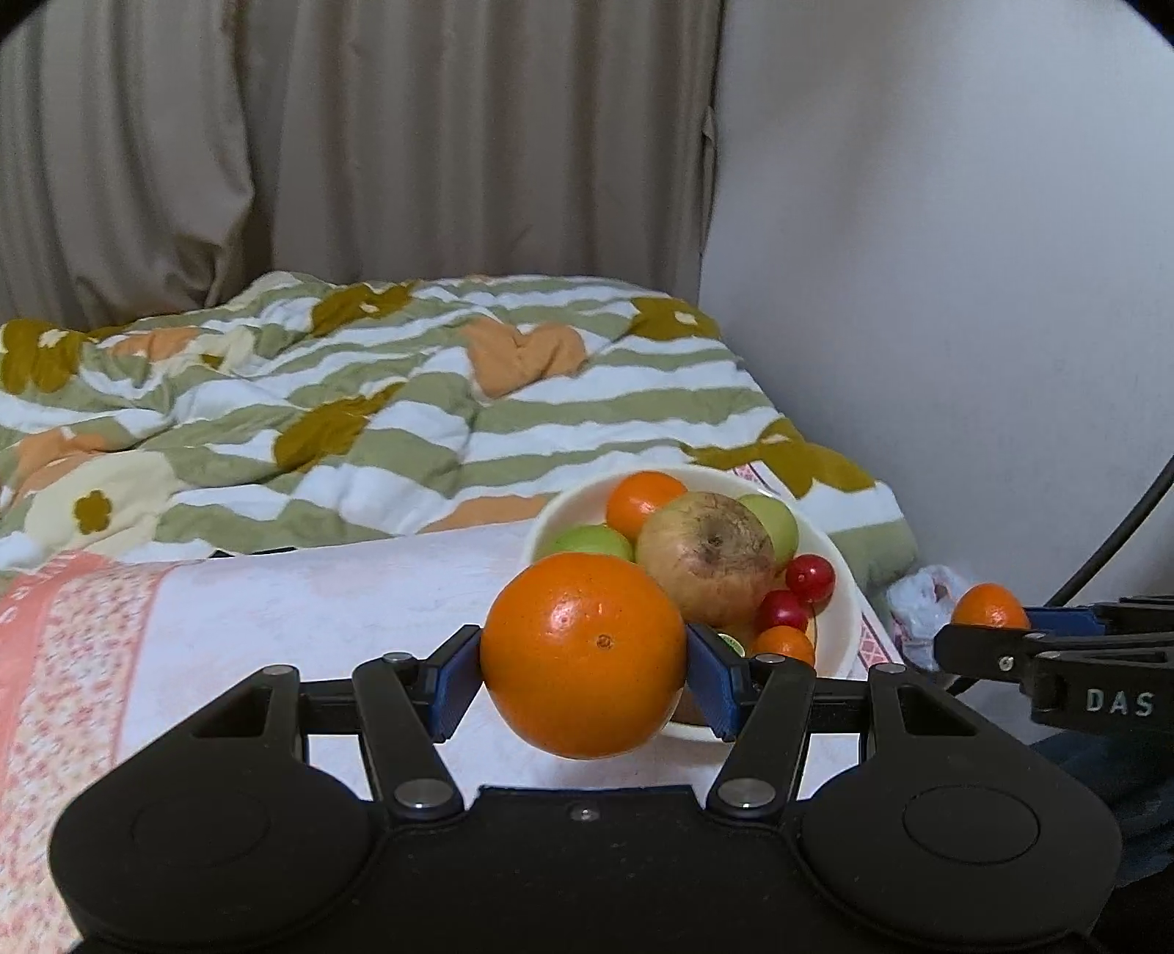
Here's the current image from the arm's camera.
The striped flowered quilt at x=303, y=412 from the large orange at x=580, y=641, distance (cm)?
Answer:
76.9 centimeters
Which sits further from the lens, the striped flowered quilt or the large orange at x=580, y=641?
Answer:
The striped flowered quilt
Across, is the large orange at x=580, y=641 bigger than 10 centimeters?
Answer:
No
